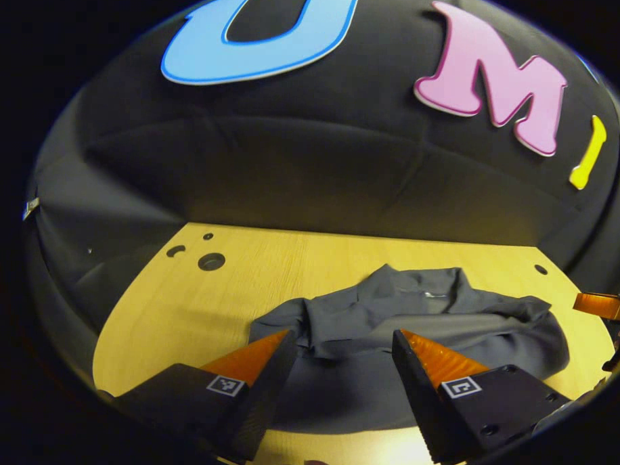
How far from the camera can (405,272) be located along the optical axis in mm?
344

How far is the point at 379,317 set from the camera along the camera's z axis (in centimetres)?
27.8

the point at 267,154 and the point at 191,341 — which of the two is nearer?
the point at 191,341

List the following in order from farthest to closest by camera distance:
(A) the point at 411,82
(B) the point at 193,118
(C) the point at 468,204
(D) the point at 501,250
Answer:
(D) the point at 501,250 → (C) the point at 468,204 → (B) the point at 193,118 → (A) the point at 411,82

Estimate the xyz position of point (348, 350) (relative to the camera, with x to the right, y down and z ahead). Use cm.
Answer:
(4.1, 16.5, 22.6)

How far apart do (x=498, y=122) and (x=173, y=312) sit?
0.62 meters

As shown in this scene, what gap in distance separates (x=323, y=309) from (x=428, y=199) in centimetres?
28.6

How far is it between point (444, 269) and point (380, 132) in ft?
0.97

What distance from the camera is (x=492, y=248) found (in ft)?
1.39

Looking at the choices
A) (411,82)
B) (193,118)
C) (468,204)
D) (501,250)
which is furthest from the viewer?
(501,250)

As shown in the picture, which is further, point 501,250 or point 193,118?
point 501,250

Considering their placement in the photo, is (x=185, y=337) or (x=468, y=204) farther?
(x=468, y=204)

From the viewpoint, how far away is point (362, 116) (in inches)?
10.07

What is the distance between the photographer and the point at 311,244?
42.8 cm

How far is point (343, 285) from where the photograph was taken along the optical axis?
0.34m

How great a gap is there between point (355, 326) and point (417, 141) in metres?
0.32

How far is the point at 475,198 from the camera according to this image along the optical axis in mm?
329

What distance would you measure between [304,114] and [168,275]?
0.38m

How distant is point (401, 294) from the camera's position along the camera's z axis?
0.994 ft

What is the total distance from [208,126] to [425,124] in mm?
327

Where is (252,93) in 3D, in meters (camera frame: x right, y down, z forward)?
(-0.090, -0.218, 0.237)

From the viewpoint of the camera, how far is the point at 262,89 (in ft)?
0.77

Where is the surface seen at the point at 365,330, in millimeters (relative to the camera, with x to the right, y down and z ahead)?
(71, 154, 263)
